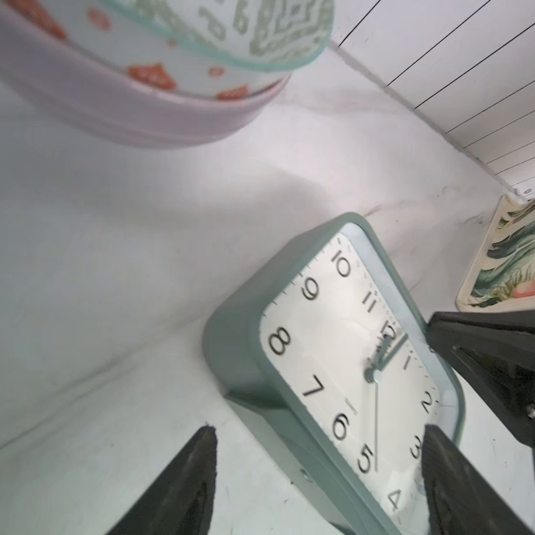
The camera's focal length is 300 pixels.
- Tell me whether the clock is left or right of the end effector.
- Right.
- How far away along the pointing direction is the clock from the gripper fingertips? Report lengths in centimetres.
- 4.2 cm.
